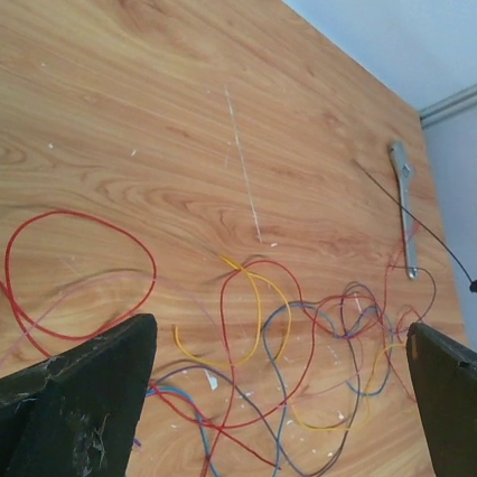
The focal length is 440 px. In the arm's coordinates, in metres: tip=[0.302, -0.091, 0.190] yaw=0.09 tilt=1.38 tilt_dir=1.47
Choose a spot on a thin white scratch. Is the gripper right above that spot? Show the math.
Thin white scratch: at (225, 86)
Where the gripper would land: (67, 384)
Offset right in the image ≈ 0.088 m
Offset up in the image ≈ 0.314 m
Image right, in the arm's axes = (cos(yaw), sin(yaw)) = (cos(0.09), sin(0.09)) = (0.996, 0.090)
Image up, in the arm's axes = (-sin(yaw), cos(yaw)) = (-0.090, 0.996)
Move = offset right × image right + offset up × image up = 0.088 × (0.996, 0.090) + 0.314 × (-0.090, 0.996) = (0.059, 0.321) m
Goal = tip + move = (0.302, -0.091) + (0.059, 0.321) = (0.361, 0.230) m
Length of the move = √(0.059² + 0.321²) = 0.326 m
Lined up (within 0.02 m)? 0.326 ≥ 0.02, so no
